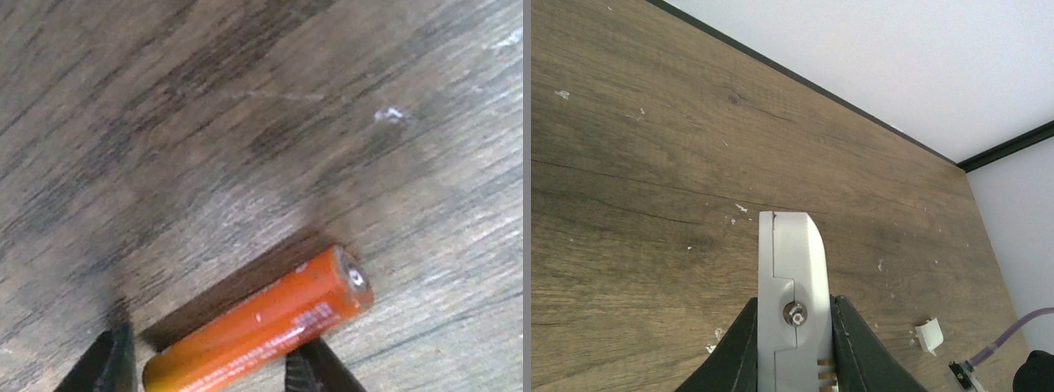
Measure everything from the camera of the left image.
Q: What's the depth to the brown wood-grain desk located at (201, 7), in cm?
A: 6.1
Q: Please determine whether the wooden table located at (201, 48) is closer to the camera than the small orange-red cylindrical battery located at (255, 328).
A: Yep
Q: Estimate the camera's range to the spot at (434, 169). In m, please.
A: 0.074
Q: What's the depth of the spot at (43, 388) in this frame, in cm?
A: 10.7
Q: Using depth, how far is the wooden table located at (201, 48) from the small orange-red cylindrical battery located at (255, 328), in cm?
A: 4.5
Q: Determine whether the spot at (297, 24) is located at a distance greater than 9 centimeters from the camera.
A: Nope
